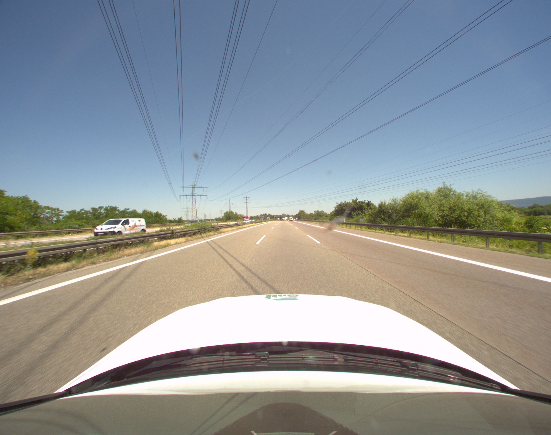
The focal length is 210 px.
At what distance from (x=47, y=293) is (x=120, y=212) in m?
42.9

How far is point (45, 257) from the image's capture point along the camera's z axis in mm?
7230

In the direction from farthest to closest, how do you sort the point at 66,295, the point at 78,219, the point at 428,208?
the point at 78,219 → the point at 428,208 → the point at 66,295

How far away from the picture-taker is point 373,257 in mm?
7722

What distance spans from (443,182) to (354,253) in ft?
75.1

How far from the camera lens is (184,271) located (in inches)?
245

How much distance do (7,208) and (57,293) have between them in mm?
29375

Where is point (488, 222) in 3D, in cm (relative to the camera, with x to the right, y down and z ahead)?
(1917, 55, 1893)

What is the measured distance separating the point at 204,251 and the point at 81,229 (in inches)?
1204

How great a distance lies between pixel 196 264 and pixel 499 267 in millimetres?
9465

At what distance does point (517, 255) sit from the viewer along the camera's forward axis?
7.58 meters

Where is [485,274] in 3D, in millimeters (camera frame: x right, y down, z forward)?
(5290, 1467, 5298)

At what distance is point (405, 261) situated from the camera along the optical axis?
698 cm

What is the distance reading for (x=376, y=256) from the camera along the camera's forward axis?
783cm

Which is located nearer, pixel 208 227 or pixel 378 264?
pixel 378 264

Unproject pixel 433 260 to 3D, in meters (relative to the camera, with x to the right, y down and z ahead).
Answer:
(5.27, 1.49, 7.07)

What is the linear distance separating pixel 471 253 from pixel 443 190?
802 inches

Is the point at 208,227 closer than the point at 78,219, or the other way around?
the point at 208,227

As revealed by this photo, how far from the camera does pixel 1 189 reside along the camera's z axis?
21.8m

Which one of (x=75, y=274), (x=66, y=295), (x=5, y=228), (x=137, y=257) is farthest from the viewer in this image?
(x=5, y=228)

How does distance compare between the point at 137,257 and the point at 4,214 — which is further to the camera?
the point at 4,214

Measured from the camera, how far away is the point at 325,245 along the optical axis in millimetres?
11476

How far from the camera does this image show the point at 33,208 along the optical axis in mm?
52582
